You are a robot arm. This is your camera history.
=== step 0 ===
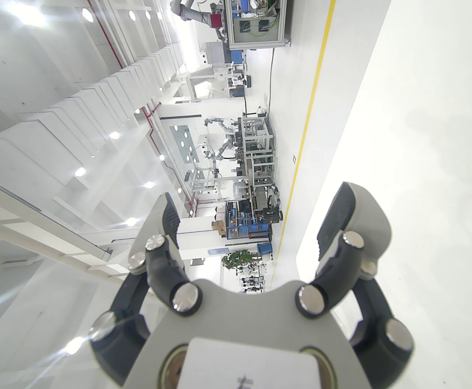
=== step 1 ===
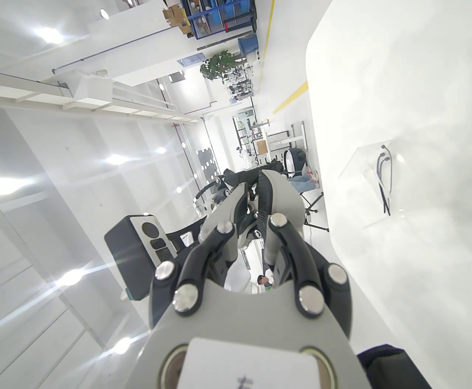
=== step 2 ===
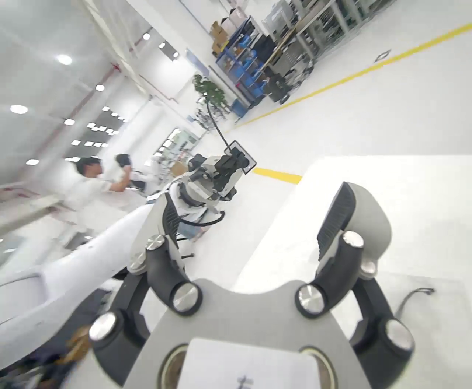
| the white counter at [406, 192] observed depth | 0.29 meters |
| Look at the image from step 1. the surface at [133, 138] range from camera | 4.85 meters |
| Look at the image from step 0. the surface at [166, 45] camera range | 5.60 meters |
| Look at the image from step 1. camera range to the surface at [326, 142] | 0.40 meters |
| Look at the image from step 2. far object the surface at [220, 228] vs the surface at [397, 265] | The surface at [220, 228] |
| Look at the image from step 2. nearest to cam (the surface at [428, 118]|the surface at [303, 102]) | The surface at [428, 118] |
